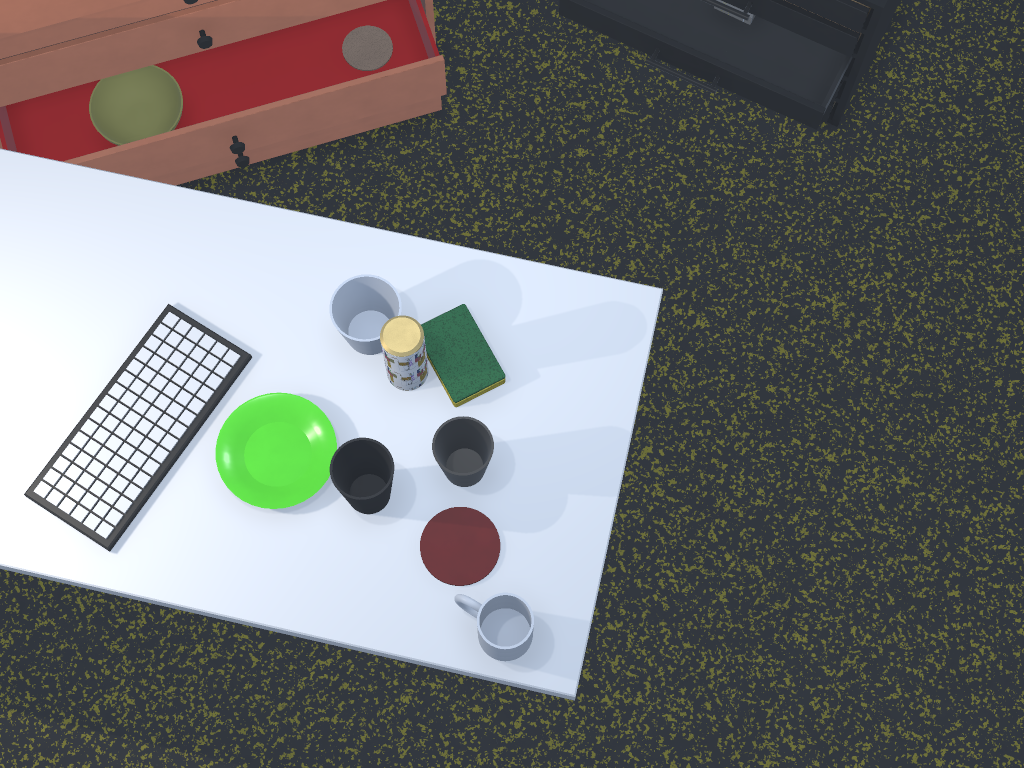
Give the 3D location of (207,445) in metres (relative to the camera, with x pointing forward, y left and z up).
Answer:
(2.140, 0.382, -0.077)

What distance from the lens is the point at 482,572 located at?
208.4 cm

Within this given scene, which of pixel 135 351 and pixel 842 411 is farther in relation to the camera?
pixel 842 411

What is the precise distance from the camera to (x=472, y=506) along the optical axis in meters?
2.115

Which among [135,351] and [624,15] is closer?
[135,351]

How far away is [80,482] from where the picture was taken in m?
2.106

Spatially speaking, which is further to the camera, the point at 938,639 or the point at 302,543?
the point at 938,639

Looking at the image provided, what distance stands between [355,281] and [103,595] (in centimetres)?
113.3

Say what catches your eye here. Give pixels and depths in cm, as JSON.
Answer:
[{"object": "can", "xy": [404, 352], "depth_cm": 203.9}, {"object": "keyboard", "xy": [138, 427], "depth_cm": 213.0}]

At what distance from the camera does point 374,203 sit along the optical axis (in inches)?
128.04

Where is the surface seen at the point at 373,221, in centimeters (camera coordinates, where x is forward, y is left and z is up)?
(324.0, 26.3, 30.8)

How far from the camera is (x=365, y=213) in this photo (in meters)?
3.245

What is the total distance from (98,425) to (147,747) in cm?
97.3

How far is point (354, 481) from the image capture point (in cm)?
212.1

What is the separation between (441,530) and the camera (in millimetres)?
2101

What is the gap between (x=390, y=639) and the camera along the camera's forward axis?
6.761ft

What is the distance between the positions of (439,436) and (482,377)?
120 mm

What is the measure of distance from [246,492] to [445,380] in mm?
283
